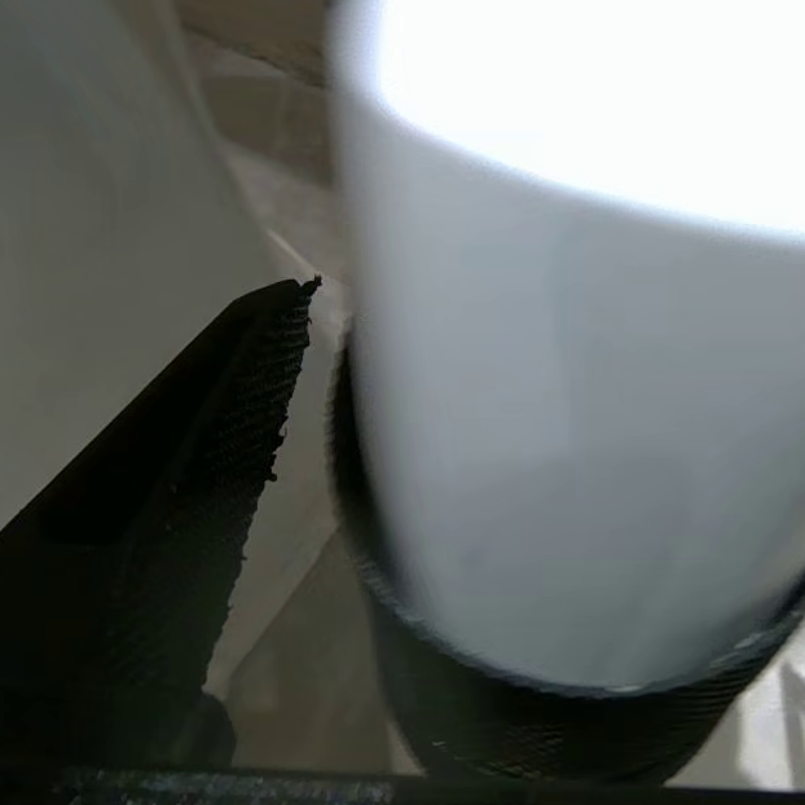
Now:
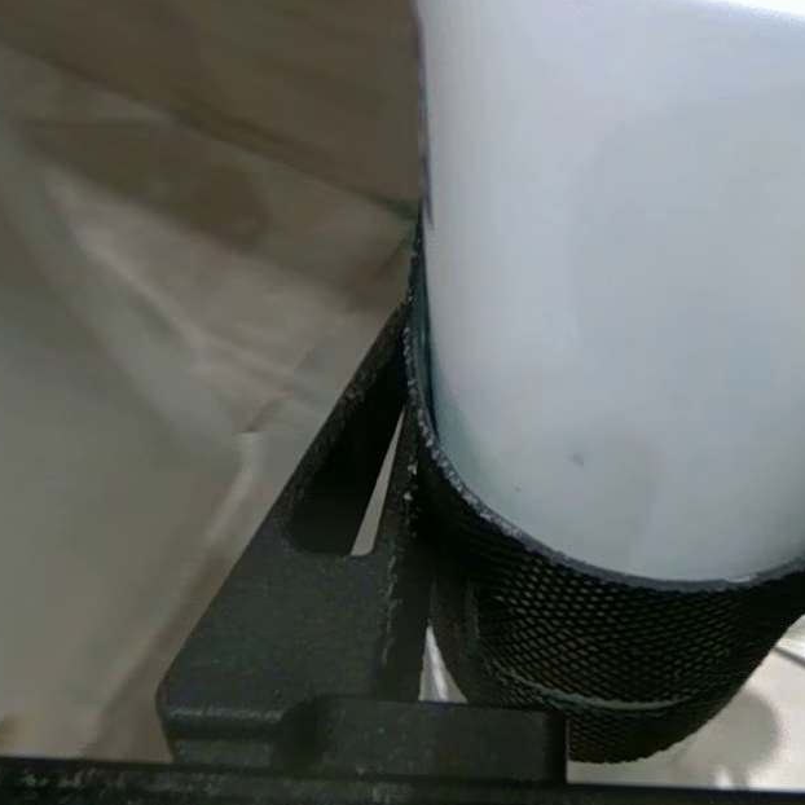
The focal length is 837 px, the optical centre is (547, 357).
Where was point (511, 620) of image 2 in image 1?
on the gripper
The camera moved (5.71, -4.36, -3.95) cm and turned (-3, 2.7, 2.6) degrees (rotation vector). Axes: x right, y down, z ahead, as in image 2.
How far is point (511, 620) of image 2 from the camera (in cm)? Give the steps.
Same point in image 1: it moves with the camera, so can't triangulate
Depth ≈ 9.0 cm
